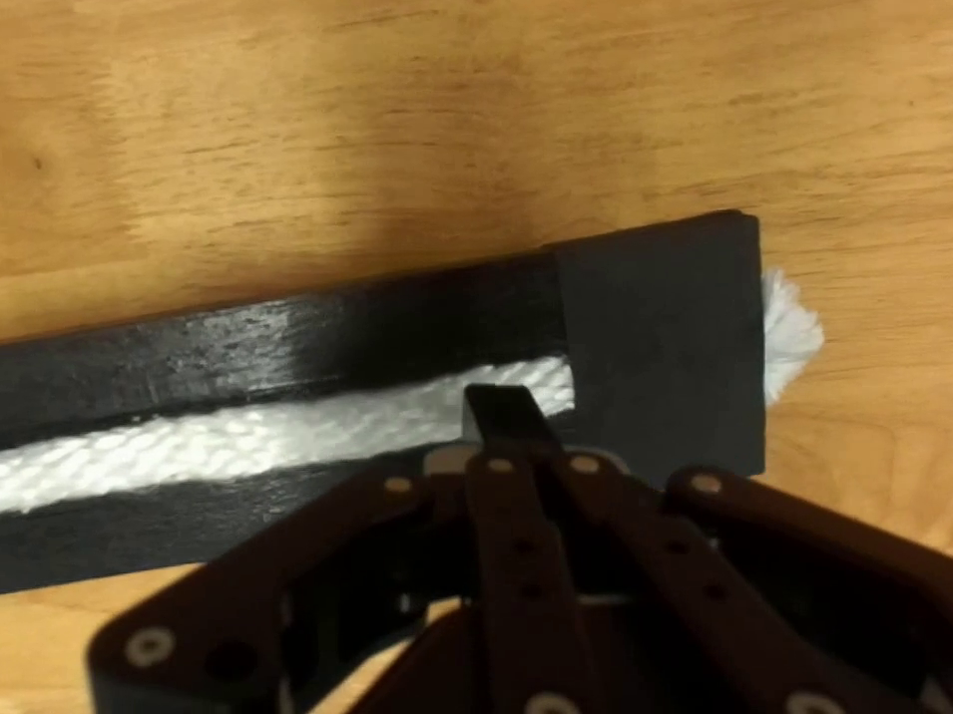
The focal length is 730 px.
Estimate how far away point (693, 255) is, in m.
0.181
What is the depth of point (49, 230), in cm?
23.0
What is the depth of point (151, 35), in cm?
21.6
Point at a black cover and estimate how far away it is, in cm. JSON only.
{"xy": [635, 298], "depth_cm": 18.4}
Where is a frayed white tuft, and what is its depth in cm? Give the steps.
Pixel: (794, 333)
Edges: (765, 337), (823, 336)
Apparent size = √((823 - 765)² + (337 - 336)²) = 58 px
Actual size ≈ 1.5 cm
Distance = focal length · actual size / apparent size = 730 · 1.5 / 58 = 18.9 cm
